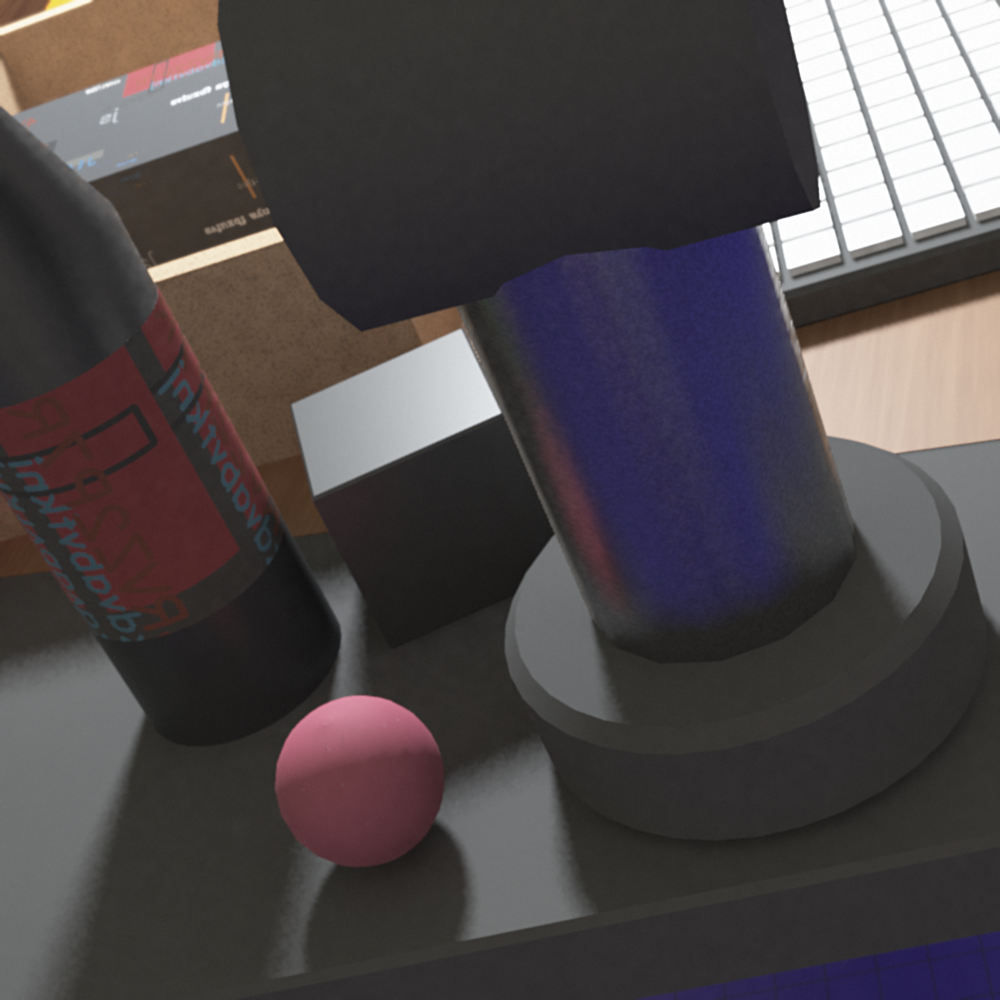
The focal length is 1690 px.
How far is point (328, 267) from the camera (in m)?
0.306
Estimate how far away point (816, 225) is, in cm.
53.4
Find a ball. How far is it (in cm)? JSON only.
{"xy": [360, 781], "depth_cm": 37.8}
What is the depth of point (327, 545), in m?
0.520
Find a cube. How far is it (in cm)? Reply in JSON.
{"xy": [422, 487], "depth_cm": 44.2}
